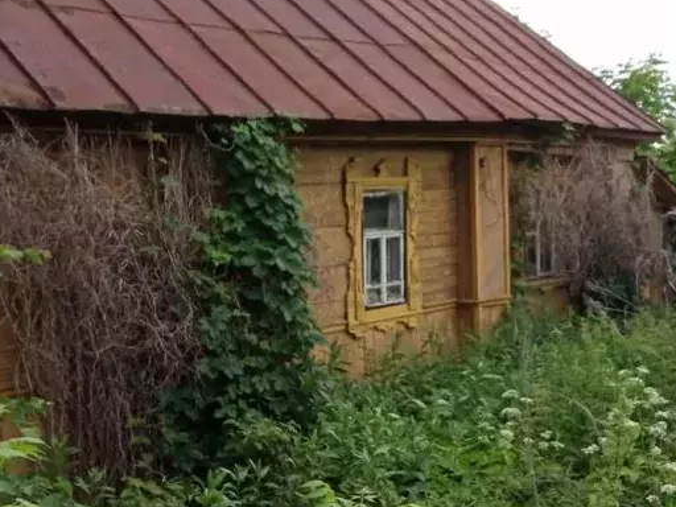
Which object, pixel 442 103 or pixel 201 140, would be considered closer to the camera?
pixel 201 140

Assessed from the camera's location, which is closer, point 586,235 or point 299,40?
point 299,40

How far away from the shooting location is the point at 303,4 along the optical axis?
10.7m

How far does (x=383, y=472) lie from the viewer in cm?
649

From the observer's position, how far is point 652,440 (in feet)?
20.4

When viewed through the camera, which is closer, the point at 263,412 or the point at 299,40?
the point at 263,412

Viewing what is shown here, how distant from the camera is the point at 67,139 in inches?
274

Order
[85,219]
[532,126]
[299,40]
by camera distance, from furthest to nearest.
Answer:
[532,126] → [299,40] → [85,219]

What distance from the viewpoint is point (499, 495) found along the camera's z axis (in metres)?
6.19

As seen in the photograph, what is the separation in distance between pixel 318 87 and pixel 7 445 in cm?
628

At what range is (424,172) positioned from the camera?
10519mm

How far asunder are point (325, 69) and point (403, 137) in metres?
1.00

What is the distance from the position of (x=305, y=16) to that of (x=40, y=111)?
4.29 metres

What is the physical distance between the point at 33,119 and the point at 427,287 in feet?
16.2

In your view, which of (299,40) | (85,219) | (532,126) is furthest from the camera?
(532,126)

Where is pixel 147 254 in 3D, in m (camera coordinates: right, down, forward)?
(-1.34, 0.00, 7.26)

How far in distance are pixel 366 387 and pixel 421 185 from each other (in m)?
2.40

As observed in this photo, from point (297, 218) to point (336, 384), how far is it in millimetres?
1524

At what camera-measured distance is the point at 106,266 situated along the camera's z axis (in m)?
7.00

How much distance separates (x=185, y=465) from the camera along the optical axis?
7423mm

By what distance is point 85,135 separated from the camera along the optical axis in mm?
7205

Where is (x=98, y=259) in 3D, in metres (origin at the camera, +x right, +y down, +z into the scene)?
(-1.61, 0.04, 6.98)

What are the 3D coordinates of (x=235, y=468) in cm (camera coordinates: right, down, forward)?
(-71, 149, 714)
